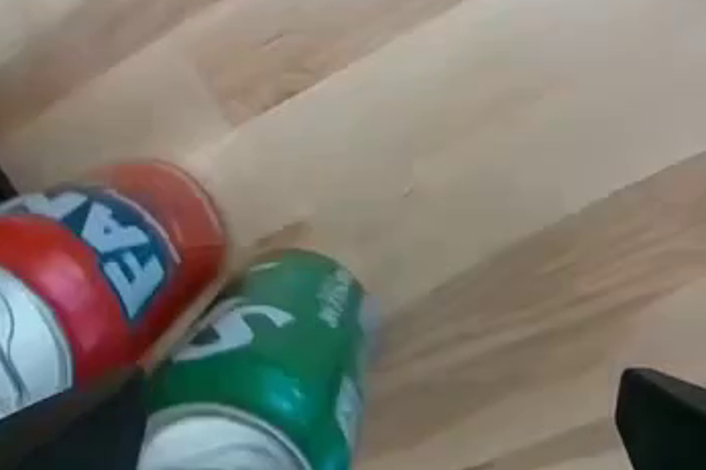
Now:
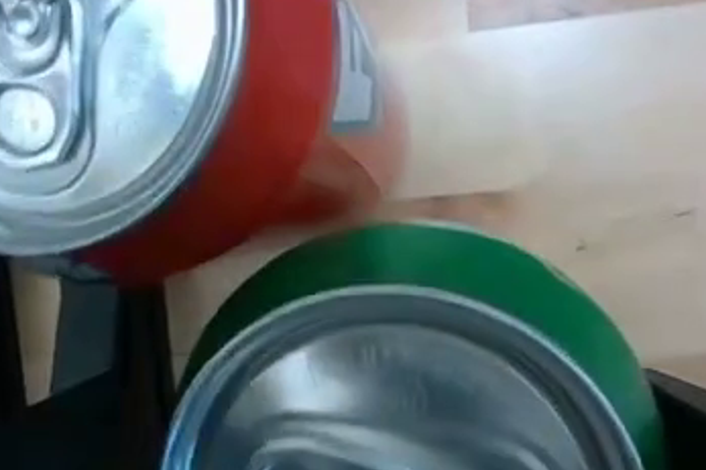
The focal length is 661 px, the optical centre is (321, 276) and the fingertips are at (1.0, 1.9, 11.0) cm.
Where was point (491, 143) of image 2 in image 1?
[278, 193]
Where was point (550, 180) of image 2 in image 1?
[323, 204]
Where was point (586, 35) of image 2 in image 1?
[304, 105]
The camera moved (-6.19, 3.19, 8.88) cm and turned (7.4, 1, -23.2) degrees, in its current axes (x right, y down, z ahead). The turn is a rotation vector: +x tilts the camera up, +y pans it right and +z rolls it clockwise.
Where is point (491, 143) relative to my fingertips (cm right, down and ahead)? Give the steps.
Match in image 1: (278, 193)
Lens distortion: small
Corrected for the turn = (278, 193) rotated by (-7.4, -1, 23.2) degrees = (286, 264)
Parallax in x = 286 - 491 = -205 px
Pixels from centre = 286 - 321 = -35 px
Depth = (focal length * move right - pixels from centre * move ahead) / parallax = (661 * (-6.19) - (-35) * 8.88) / (-205) = (-4091.59 - (-310.8)) / (-205) = -3780.79 / (-205) = 18.4 cm
Right of the camera = (x - centre x) * depth / focal length = (491 - 321) * 18.4 / 661 = 4.7 cm
Down from the camera = (y - centre y) * depth / focal length = (143 - 276) * 18.4 / 661 = -3.7 cm
Offset = (right, down, depth) - fingertips = (4.7, -3.7, 18.4) - (1.0, 1.9, 11.0) = (3.7, -5.6, 7.4) cm
Between the fingers? no
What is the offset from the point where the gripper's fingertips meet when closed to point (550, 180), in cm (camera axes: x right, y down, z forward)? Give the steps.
Match in image 1: (323, 204)
Lens distortion: small
Corrected for the turn = (323, 204) rotated by (-7.4, -1, 23.2) degrees = (323, 292)
Parallax in x = 323 - 550 = -227 px
Pixels from centre = 323 - 321 = 2 px
Depth = (focal length * move right - pixels from centre * move ahead) / parallax = (661 * (-6.19) - 2 * 8.88) / (-227) = (-4091.59 - 17.76) / (-227) = -4109.35 / (-227) = 18.1 cm
Right of the camera = (x - centre x) * depth / focal length = (550 - 321) * 18.1 / 661 = 6.3 cm
Down from the camera = (y - centre y) * depth / focal length = (180 - 276) * 18.1 / 661 = -2.6 cm
Offset = (right, down, depth) - fingertips = (6.3, -2.6, 18.1) - (1.0, 1.9, 11.0) = (5.3, -4.5, 7.1) cm
Between the fingers? no
